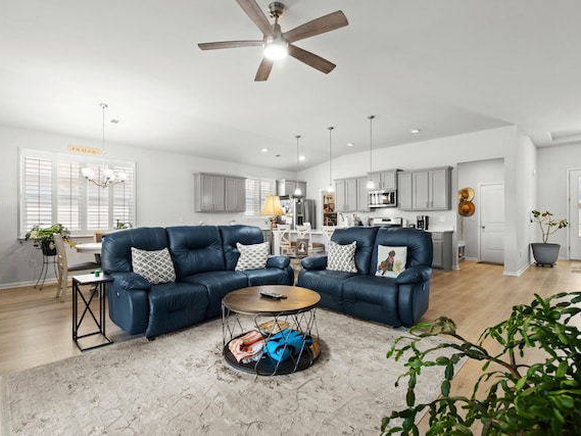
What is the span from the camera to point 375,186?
794cm

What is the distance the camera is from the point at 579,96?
4.67 meters

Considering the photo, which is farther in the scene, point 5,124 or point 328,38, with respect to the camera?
point 5,124

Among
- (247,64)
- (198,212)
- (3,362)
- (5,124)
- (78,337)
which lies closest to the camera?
(3,362)

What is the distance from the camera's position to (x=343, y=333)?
126 inches

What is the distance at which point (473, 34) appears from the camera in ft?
10.6

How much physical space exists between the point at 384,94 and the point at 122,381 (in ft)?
15.3

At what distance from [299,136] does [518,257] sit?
5017 millimetres

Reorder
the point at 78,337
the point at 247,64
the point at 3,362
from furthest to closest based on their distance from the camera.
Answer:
1. the point at 247,64
2. the point at 78,337
3. the point at 3,362

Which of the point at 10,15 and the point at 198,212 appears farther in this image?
the point at 198,212

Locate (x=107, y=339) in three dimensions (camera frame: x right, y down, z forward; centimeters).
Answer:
(-178, 118, 308)

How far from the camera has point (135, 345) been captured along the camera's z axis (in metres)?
2.93

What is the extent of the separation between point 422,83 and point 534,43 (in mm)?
1244

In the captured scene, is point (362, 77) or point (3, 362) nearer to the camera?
point (3, 362)

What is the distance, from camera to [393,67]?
3917 mm

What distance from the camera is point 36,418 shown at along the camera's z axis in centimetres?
192

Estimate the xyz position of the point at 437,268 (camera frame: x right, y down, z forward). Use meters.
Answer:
(3.18, 1.08, 6.90)

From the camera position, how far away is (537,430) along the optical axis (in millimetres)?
429

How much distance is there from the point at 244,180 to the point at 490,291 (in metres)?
6.01

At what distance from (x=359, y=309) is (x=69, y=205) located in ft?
18.5

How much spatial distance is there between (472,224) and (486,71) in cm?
554

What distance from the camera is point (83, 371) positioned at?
8.10 feet

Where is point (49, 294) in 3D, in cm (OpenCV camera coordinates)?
(-369, 117, 485)
